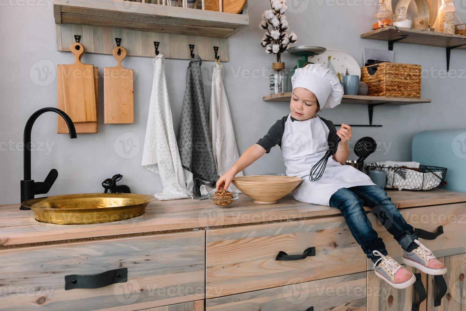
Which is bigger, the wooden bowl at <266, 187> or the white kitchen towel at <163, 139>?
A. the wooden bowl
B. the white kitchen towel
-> B. the white kitchen towel
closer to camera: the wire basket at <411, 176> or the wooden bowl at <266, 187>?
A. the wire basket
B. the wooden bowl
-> B. the wooden bowl
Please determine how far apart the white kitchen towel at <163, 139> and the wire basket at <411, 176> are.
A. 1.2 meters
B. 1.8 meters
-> A. 1.2 meters
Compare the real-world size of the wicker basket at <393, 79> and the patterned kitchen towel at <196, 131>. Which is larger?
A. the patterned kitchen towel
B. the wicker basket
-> A. the patterned kitchen towel
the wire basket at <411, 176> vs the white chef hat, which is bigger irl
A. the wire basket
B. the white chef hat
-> A. the wire basket
